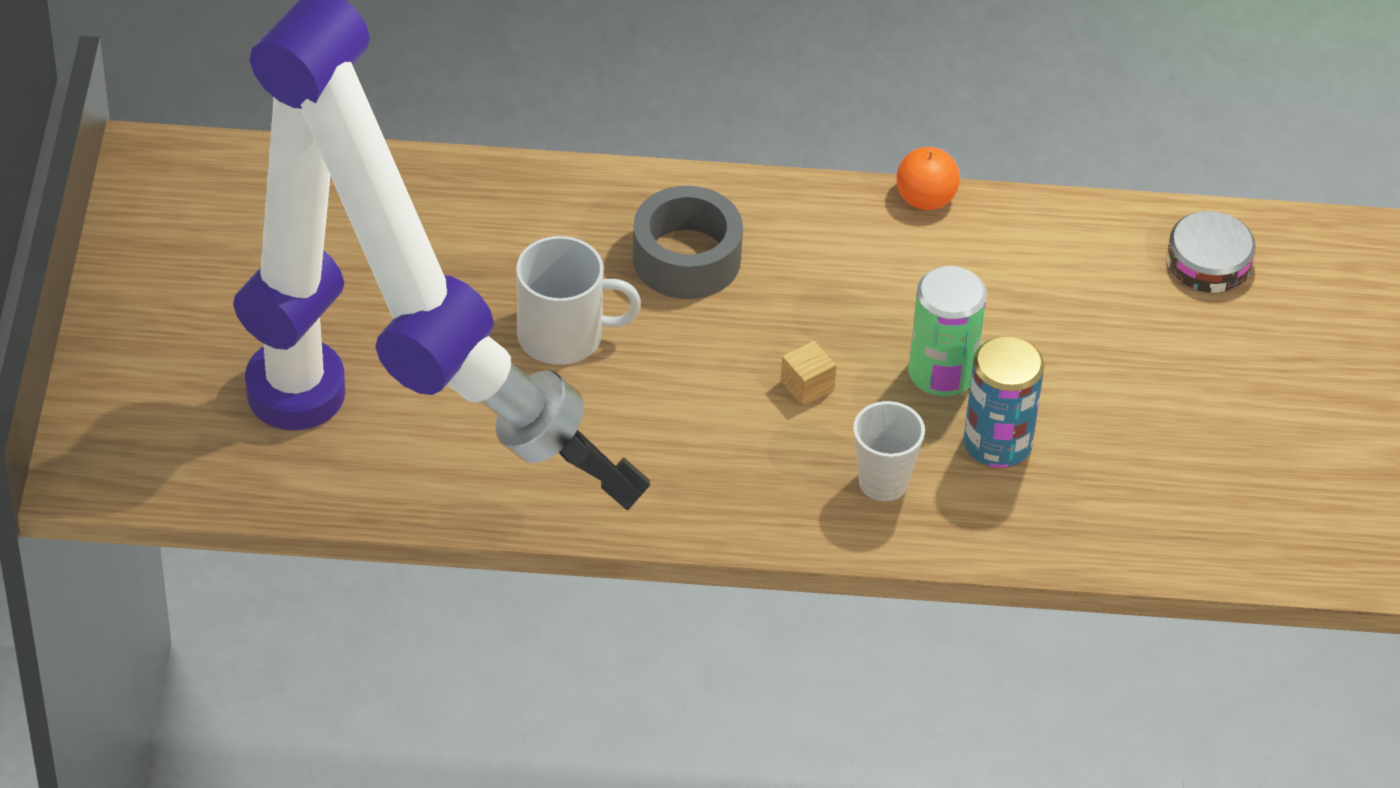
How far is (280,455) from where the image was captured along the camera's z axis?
3.766 metres

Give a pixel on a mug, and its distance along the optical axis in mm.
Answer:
(565, 300), 3778 mm

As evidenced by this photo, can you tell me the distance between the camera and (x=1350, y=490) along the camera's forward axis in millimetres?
3779

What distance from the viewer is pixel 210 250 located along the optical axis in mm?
3930

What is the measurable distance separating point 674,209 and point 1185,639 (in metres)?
1.145

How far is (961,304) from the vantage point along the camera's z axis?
3752 millimetres

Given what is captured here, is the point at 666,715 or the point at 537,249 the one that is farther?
the point at 666,715

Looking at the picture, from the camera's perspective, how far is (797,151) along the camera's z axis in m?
5.287

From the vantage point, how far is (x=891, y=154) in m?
5.289

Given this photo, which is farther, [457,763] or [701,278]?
[457,763]

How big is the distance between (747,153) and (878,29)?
29.8cm

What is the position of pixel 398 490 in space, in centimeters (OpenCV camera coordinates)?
(-28.2, 9.0, 374.3)

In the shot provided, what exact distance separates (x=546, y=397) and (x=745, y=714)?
4.086 feet

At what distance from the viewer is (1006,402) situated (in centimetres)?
370.4

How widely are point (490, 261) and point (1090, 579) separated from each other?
684mm

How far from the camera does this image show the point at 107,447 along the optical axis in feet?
12.356

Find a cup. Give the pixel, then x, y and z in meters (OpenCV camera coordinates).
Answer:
(887, 448), at (0.177, 0.051, 3.765)

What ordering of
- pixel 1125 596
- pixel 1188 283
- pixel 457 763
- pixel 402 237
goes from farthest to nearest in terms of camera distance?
pixel 457 763 > pixel 1188 283 > pixel 1125 596 > pixel 402 237

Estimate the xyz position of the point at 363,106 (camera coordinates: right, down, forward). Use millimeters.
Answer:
(-288, -246, 3420)
